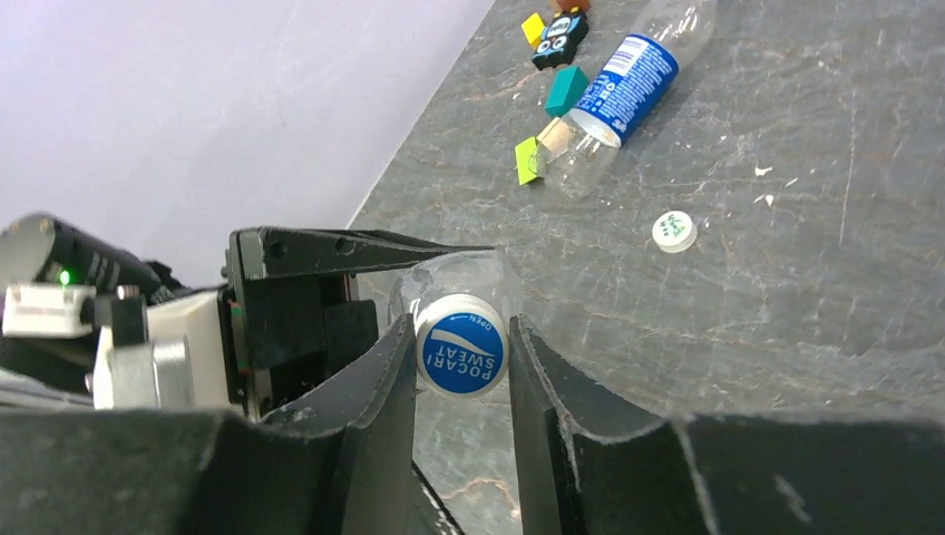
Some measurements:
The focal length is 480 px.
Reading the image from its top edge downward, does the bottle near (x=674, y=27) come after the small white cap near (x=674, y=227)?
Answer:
No
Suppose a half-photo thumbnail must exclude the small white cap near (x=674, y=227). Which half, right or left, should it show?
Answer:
Left
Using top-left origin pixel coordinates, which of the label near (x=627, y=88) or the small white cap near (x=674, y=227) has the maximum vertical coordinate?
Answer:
The small white cap
